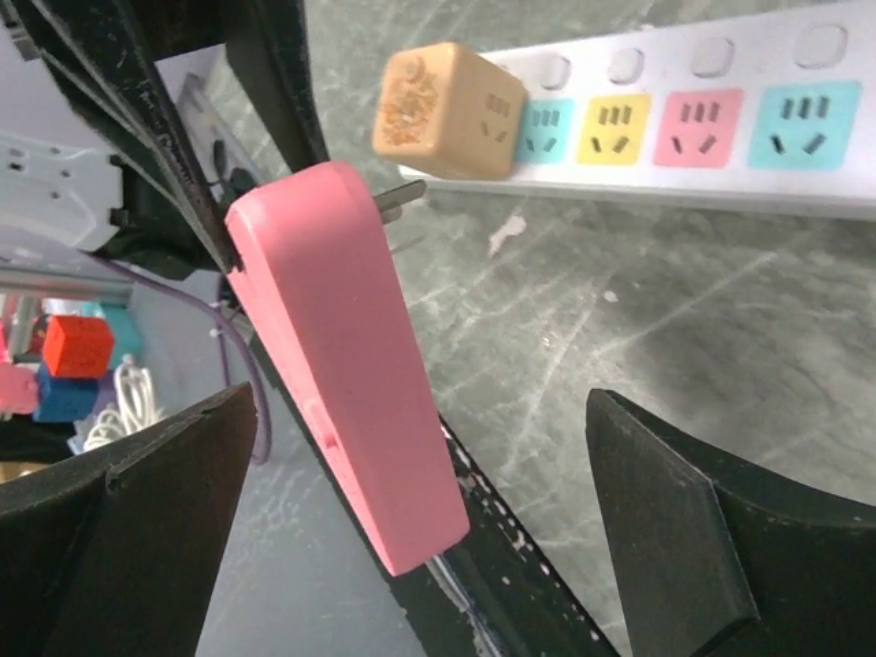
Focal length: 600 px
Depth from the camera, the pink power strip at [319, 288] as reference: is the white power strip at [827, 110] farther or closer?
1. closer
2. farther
2
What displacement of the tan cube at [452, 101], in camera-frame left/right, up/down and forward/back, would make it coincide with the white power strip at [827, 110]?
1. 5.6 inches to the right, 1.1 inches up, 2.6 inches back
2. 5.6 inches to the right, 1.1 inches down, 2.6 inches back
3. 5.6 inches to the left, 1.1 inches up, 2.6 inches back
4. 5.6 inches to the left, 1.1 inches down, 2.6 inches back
2
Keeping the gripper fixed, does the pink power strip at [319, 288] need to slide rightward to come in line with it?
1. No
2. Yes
2
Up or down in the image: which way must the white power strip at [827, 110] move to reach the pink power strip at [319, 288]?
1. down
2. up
1
